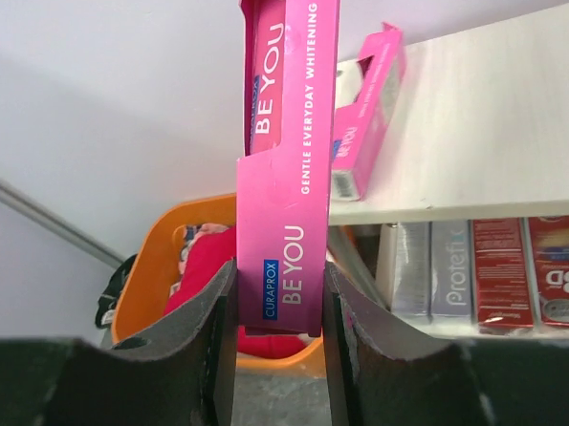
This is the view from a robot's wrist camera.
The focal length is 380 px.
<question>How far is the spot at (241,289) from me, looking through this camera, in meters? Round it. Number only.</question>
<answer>0.13</answer>
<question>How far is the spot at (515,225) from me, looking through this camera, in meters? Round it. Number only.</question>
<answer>0.46</answer>
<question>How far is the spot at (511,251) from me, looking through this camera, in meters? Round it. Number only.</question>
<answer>0.45</answer>
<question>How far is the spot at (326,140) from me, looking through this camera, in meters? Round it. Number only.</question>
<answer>0.12</answer>
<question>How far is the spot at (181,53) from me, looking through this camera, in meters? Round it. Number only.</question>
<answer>0.43</answer>
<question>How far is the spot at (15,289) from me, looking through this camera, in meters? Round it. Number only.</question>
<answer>0.75</answer>
